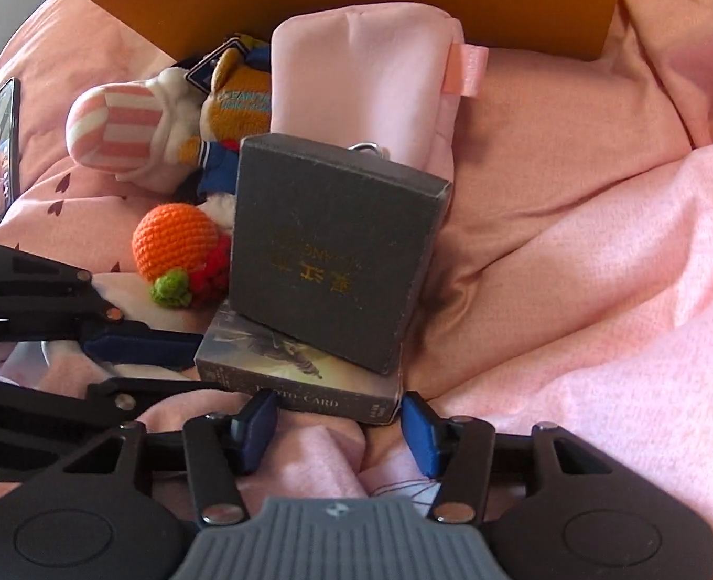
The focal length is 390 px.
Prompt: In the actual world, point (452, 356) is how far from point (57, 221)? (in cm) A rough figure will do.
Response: 21 centimetres

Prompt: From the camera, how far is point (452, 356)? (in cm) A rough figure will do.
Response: 16 centimetres

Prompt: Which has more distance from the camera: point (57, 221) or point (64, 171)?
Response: point (64, 171)

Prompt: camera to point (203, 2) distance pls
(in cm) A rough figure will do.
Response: 17 centimetres

